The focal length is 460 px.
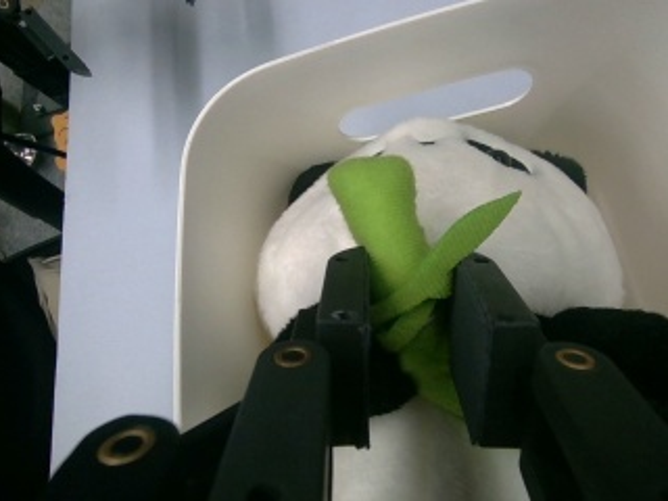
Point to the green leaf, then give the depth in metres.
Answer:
(395, 236), 0.107 metres

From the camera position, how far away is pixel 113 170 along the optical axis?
1.214ft

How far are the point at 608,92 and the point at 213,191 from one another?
168mm

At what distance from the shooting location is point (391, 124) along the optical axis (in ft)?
1.015

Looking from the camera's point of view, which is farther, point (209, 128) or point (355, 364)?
point (209, 128)

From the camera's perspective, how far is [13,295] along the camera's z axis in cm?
46.6

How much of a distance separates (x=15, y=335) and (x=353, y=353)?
1.560ft

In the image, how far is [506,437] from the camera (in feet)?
0.252

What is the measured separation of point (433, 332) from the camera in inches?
4.16

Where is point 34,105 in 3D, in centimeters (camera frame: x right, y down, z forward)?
(-86.3, -42.0, 136.2)

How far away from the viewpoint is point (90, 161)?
38.0cm

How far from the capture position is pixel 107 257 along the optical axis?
13.73 inches

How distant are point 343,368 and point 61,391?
12.87 inches

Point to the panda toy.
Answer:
(547, 241)

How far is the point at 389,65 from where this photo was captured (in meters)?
0.172

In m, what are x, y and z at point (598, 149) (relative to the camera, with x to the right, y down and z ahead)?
(0.127, -0.049, 0.209)

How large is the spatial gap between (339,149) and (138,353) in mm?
208

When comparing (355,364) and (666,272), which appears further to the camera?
(666,272)

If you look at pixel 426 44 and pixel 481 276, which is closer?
pixel 481 276
